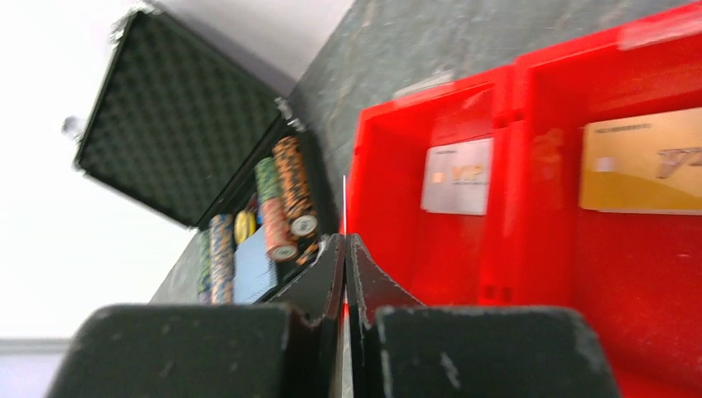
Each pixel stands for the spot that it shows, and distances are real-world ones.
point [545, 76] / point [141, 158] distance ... 21.1 inches
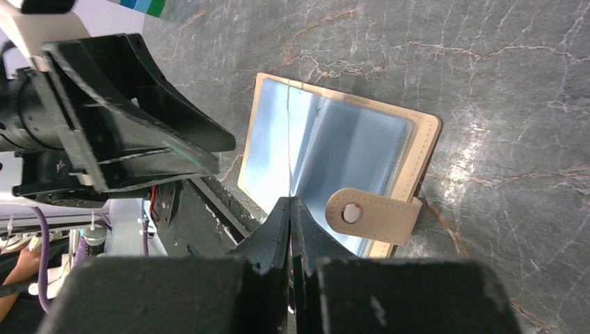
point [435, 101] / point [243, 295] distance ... 5.6 inches
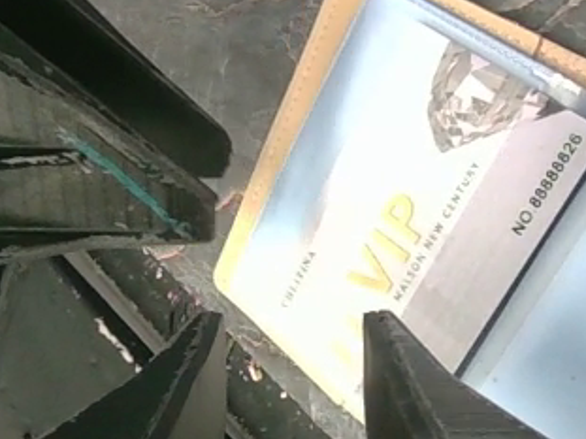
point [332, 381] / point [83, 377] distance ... 5.0 inches
